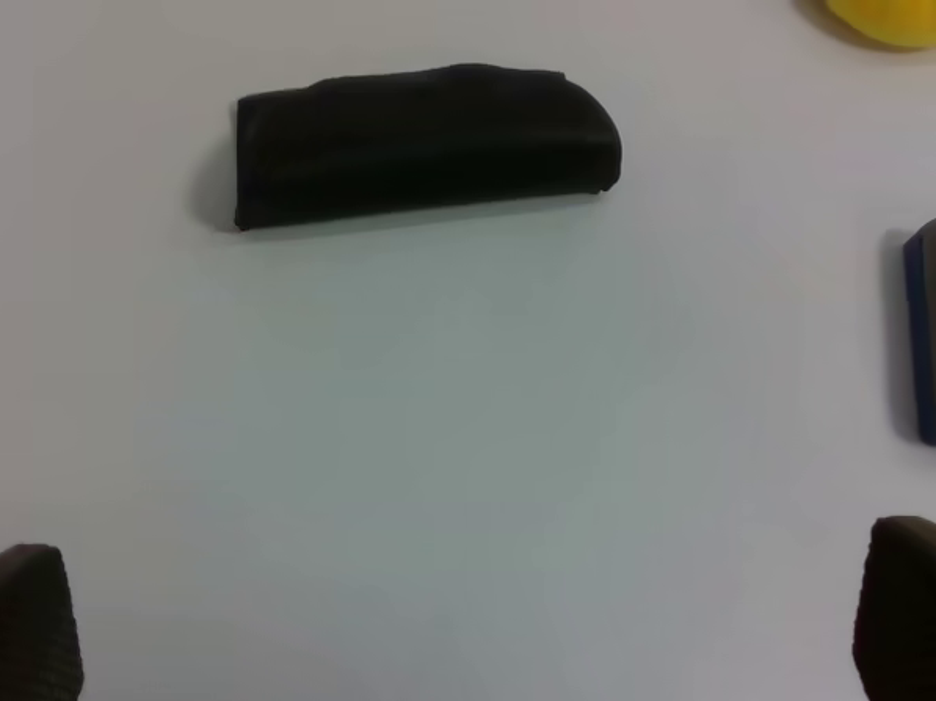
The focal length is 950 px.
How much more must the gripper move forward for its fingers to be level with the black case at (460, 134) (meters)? 0.328
